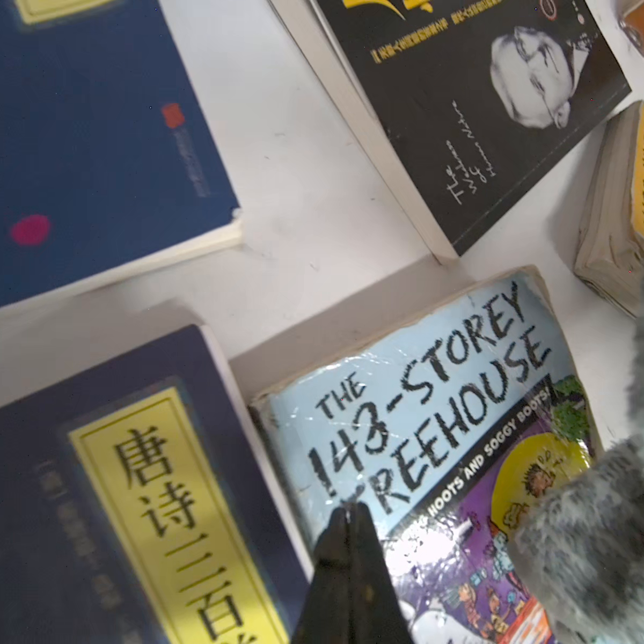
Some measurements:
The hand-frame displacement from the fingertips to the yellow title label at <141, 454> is 5.8 cm left, 1.0 cm up and 1.2 cm forward.
